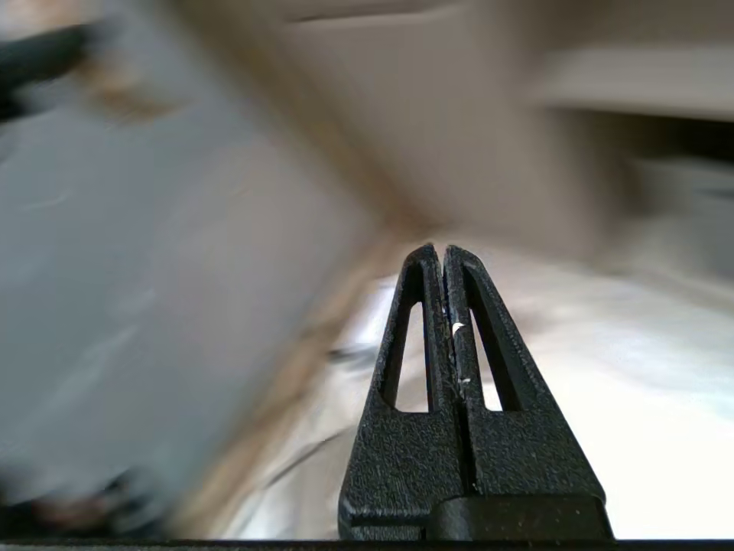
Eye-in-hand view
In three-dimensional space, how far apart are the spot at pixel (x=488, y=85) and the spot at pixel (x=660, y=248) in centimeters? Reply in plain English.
Taking depth into account, the spot at pixel (x=488, y=85) and the spot at pixel (x=660, y=248) are 36.7 centimetres apart.
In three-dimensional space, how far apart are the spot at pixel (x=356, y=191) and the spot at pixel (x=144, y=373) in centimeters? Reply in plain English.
Taking depth into account, the spot at pixel (x=356, y=191) and the spot at pixel (x=144, y=373) are 52.0 centimetres apart.
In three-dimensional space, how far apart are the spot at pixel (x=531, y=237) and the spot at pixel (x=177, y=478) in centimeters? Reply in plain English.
Taking depth into account, the spot at pixel (x=531, y=237) and the spot at pixel (x=177, y=478) are 83.5 centimetres apart.
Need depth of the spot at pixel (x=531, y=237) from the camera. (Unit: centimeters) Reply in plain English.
The distance between the lens and the spot at pixel (x=531, y=237) is 82.5 centimetres.
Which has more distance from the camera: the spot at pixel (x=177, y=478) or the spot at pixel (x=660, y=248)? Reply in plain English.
From the camera's viewpoint, the farther of the spot at pixel (x=660, y=248) and the spot at pixel (x=177, y=478) is the spot at pixel (x=177, y=478).
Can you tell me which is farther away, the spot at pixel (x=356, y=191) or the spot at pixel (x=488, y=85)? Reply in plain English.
Ranking the spot at pixel (x=356, y=191) and the spot at pixel (x=488, y=85) by depth, the farther comes out as the spot at pixel (x=356, y=191).
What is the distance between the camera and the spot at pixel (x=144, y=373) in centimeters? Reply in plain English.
Relative to the camera, the spot at pixel (x=144, y=373) sits at a depth of 92.1 centimetres.
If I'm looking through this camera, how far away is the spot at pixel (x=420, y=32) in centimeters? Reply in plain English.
The z-distance from the camera to the spot at pixel (x=420, y=32) is 52.4 centimetres.
